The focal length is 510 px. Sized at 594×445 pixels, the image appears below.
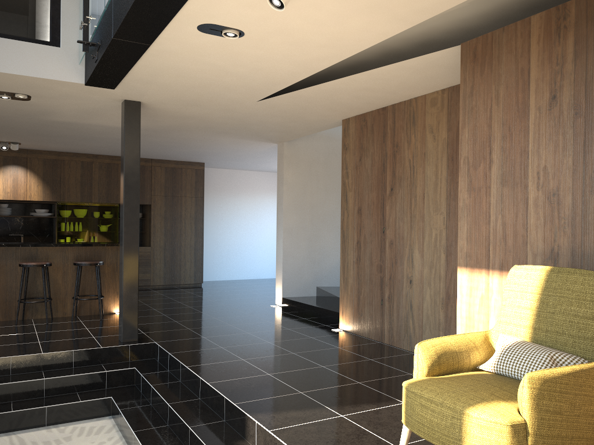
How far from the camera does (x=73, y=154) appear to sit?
391 inches

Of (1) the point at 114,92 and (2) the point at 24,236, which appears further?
(2) the point at 24,236

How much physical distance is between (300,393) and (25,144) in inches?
292

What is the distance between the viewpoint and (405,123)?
18.2 feet

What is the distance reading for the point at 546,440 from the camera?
227cm

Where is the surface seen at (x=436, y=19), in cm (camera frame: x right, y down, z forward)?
(113, -171, 418)

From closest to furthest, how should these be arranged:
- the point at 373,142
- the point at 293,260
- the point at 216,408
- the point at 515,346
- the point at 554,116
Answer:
the point at 515,346 < the point at 554,116 < the point at 216,408 < the point at 373,142 < the point at 293,260

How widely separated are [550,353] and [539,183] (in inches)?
44.2

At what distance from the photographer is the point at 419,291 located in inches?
211

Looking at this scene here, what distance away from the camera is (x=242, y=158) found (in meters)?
10.5

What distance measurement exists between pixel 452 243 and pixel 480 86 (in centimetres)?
174

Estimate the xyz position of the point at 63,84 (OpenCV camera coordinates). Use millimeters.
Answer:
(-2316, -1442, 5101)

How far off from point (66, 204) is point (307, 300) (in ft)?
17.9

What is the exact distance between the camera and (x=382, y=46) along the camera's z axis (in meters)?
4.82

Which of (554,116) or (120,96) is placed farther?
(120,96)

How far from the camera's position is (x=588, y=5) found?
3.00 metres

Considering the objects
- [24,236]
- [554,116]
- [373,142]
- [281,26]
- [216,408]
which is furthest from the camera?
[24,236]

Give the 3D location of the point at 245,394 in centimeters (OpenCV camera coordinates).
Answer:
(-40, 128, 400)

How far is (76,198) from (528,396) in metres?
9.44

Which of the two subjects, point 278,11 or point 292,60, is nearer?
point 278,11

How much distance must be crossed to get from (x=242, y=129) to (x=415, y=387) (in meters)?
5.39

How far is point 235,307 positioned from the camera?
8293mm

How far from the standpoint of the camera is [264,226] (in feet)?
42.5
